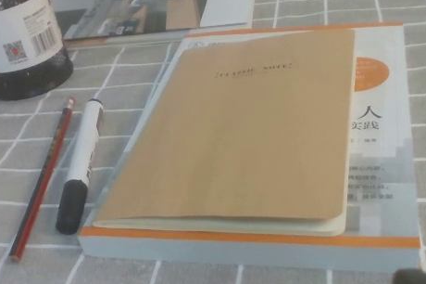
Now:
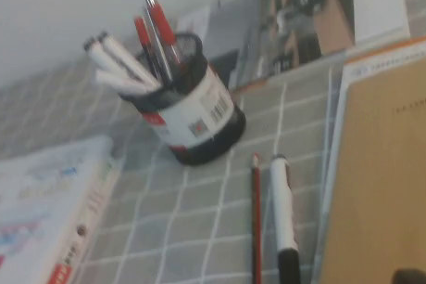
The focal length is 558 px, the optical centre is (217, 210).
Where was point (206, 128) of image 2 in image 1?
[25, 56]
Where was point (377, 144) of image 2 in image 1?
[195, 99]
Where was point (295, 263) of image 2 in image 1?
[82, 197]
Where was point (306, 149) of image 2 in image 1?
[126, 103]
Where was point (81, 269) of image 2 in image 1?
out of view
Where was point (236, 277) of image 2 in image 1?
[9, 206]
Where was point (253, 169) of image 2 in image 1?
[65, 110]
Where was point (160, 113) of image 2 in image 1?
out of view
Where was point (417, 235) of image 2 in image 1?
[210, 176]
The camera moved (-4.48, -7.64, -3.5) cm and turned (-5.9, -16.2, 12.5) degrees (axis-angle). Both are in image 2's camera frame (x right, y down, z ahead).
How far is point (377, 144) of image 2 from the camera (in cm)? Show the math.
In image 1: (195, 99)
Lens distortion: small
Corrected for the turn = (195, 99) rotated by (5.9, 16.2, -12.5) degrees = (324, 25)
Parallax in y = 25 - 144 = -119 px
Pixels from centre = 25 - 210 = -185 px
Depth = (focal length * move down - pixels from centre * move ahead) / parallax = (558 * (-7.64) - (-185) * (-3.5)) / (-119) = (-4263.12 - 647.5) / (-119) = -4910.62 / (-119) = 41.3 cm
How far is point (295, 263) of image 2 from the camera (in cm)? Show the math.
In image 1: (82, 197)
Lens distortion: small
Corrected for the turn = (82, 197) rotated by (5.9, 16.2, -12.5) degrees = (235, 152)
Parallax in y = 152 - 263 = -111 px
Pixels from centre = 152 - 210 = -58 px
Depth = (focal length * move down - pixels from centre * move ahead) / parallax = (558 * (-7.64) - (-58) * (-3.5)) / (-111) = (-4263.12 - 203) / (-111) = -4466.12 / (-111) = 40.2 cm
